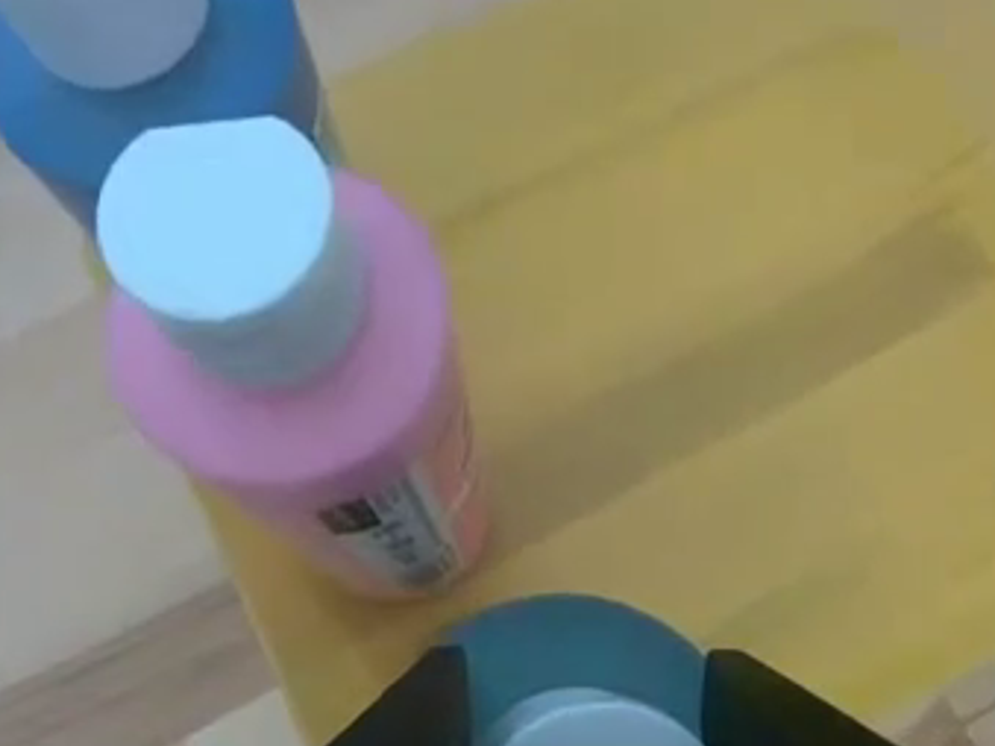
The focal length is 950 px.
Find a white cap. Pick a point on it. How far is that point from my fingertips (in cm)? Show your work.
Where the fingertips would meet: pixel (616, 684), depth ≈ 11.0 cm
White cap: pixel (224, 242), depth ≈ 10.4 cm
Ahead = object depth - fingertip depth = 10.4 - 11.0 = -0.6 cm
Right of the fingertips ≈ -4.4 cm
Down from the fingertips ≈ -4.9 cm
Total distance = √(ahead² + right² + down²) = √((-0.6)² + (-4.4)² + (-4.9)²) = 6.6 cm
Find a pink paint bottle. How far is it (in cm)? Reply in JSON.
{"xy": [283, 359], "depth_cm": 11.5}
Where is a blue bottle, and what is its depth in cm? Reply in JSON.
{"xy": [115, 57], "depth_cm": 12.8}
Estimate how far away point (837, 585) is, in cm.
26.1
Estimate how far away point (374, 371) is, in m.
0.127
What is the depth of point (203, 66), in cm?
13.6
